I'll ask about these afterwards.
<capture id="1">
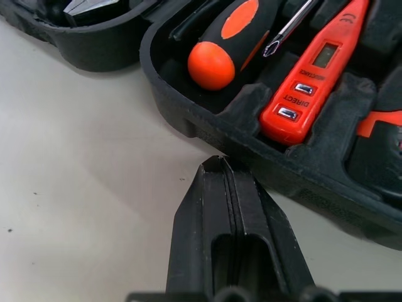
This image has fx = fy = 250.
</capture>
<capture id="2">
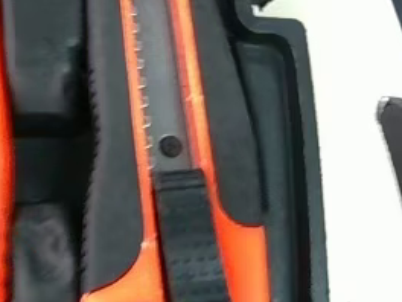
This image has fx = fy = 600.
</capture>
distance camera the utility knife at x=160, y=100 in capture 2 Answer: Approx. 0.130 m
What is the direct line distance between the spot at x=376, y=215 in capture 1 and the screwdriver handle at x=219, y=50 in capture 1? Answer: Approx. 0.077 m
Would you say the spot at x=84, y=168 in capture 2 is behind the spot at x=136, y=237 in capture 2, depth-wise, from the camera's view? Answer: Yes
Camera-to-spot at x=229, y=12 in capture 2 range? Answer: Approx. 0.144 m
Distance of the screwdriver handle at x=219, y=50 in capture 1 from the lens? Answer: Approx. 0.097 m
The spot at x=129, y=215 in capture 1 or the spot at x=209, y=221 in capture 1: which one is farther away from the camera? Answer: The spot at x=129, y=215 in capture 1
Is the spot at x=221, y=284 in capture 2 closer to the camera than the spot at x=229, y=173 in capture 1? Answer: No
